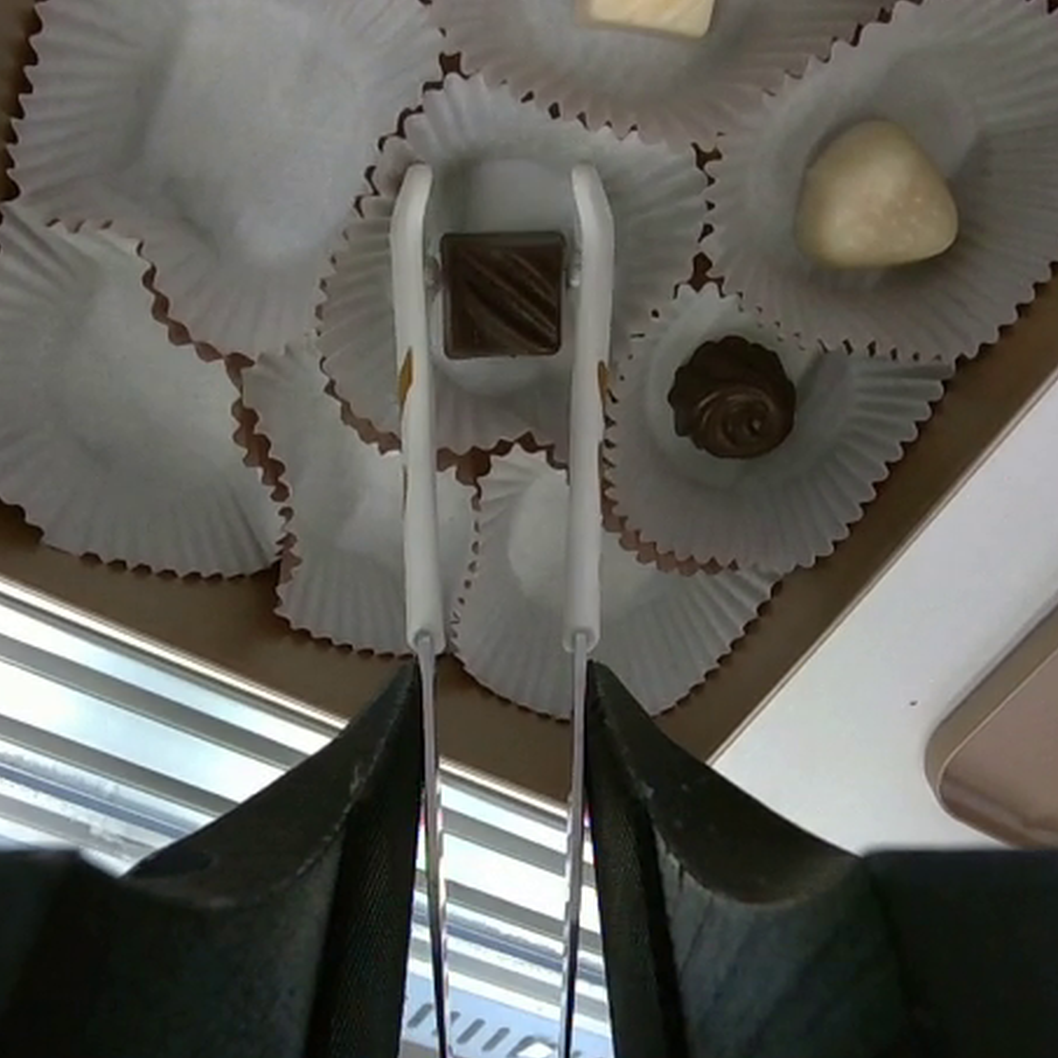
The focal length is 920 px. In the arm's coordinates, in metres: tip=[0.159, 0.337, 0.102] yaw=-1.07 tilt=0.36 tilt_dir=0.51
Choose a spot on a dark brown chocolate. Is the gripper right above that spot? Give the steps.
Dark brown chocolate: at (734, 398)
Where the gripper would land: (504, 502)
Gap right in the picture ≈ 0.052 m
Gap up in the picture ≈ 0.022 m
Picture right, in the arm's axes = (cos(yaw), sin(yaw)) = (cos(-1.07), sin(-1.07)) = (0.480, -0.877)
Picture up, in the arm's axes = (-sin(yaw), cos(yaw)) = (0.877, 0.480)
Move = gap right * picture right + gap up * picture up = 0.052 * (0.480, -0.877) + 0.022 * (0.877, 0.480) = (0.044, -0.035) m
Goal = tip + move = (0.159, 0.337) + (0.044, -0.035) = (0.203, 0.302) m
Length of the move = sqrt(0.044^2 + (-0.035)^2) = 0.056 m
Lined up (within 0.02 m)? 0.056 >= 0.02, so no
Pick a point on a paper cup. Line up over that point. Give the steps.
Paper cup: at (989, 73)
Where the gripper would land: (504, 502)
Gap right in the picture ≈ 0.091 m
Gap up in the picture ≈ 0.088 m
Picture right, in the arm's axes = (cos(yaw), sin(yaw)) = (cos(-1.07), sin(-1.07)) = (0.480, -0.877)
Picture up, in the arm's axes = (-sin(yaw), cos(yaw)) = (0.877, 0.480)
Move = gap right * picture right + gap up * picture up = 0.091 * (0.480, -0.877) + 0.088 * (0.877, 0.480) = (0.121, -0.038) m
Goal = tip + move = (0.159, 0.337) + (0.121, -0.038) = (0.280, 0.299) m
Length of the move = sqrt(0.121^2 + (-0.038)^2) = 0.127 m
Already lined up (within 0.02 m)? 0.127 >= 0.02, so no
